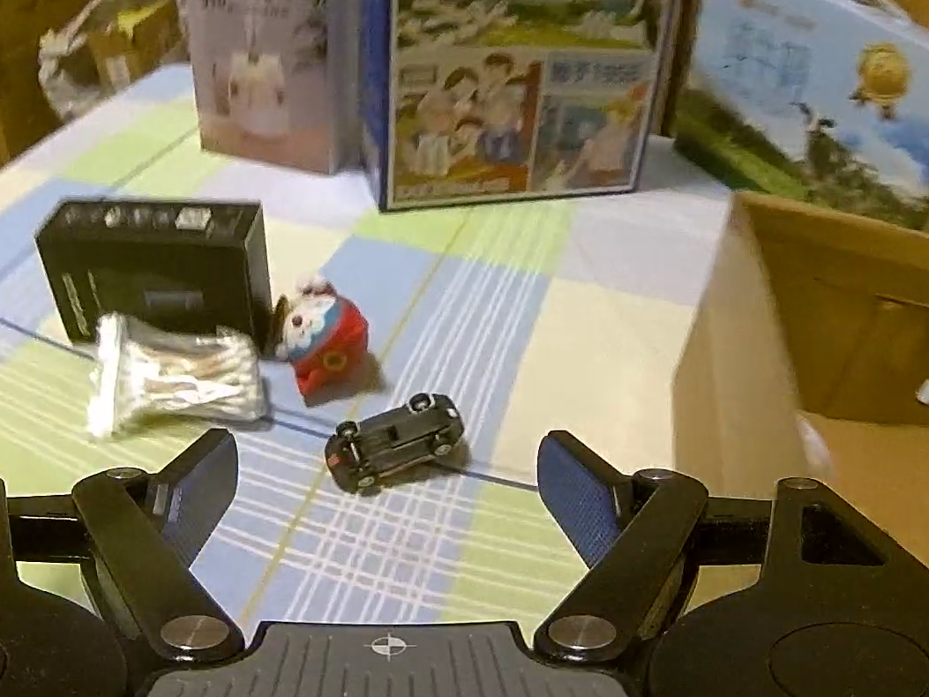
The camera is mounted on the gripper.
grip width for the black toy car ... 1.2 inches
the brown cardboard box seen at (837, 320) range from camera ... 11.5 inches
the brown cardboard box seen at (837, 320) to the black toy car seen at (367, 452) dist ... 10.0 inches
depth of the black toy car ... 11.9 inches
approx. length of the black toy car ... 2.6 inches
